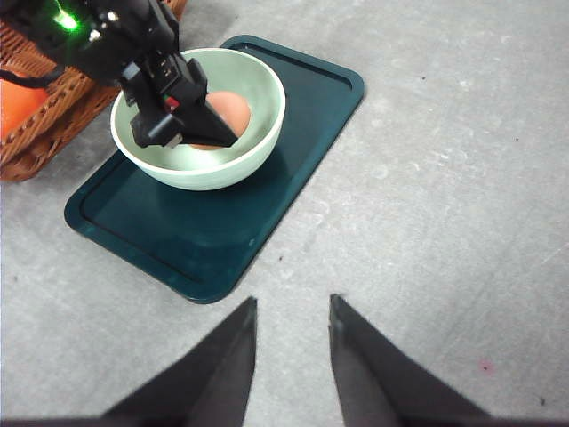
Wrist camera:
Estimate the real-world distance between point x=356, y=92 and point x=389, y=246. (in mm)
=> 160mm
distance camera point x=356, y=92
(in mm)
=> 387mm
What's the distance from my viewpoint to point x=117, y=198 (mm)?
=> 341mm
how far away is point x=499, y=230 from point x=117, y=198
(in mm)
=> 312mm
Give the 3D distance separating point x=495, y=262 and point x=52, y=264. (in mm)
=> 340mm
